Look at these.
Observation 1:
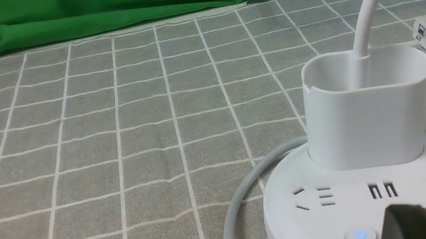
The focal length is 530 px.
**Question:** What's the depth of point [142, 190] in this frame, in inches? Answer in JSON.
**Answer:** {"value_in": 14.9}

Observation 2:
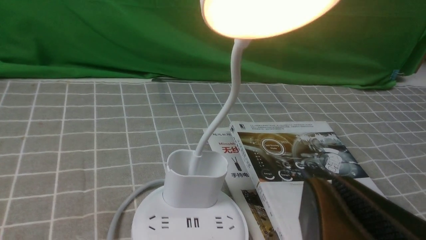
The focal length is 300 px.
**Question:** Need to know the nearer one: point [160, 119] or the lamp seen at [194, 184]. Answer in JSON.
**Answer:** {"value": "lamp seen at [194, 184]"}

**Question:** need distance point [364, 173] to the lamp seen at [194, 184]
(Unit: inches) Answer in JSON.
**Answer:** {"value_in": 11.6}

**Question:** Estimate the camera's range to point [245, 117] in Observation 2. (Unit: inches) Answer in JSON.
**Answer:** {"value_in": 23.3}

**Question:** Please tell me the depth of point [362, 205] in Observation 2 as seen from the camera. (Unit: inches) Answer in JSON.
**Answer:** {"value_in": 3.7}

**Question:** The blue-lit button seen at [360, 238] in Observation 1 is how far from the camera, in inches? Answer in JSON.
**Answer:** {"value_in": 10.6}

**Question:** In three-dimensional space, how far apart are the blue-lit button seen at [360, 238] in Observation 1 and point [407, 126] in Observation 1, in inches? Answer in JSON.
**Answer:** {"value_in": 2.9}

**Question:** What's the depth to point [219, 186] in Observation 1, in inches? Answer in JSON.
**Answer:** {"value_in": 14.4}

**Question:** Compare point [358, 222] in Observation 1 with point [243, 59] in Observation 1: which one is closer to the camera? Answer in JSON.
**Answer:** {"value": "point [358, 222] in Observation 1"}

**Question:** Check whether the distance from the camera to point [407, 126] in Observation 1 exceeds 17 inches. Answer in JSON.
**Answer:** {"value": false}

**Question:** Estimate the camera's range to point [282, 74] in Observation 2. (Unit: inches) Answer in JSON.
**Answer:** {"value_in": 28.5}

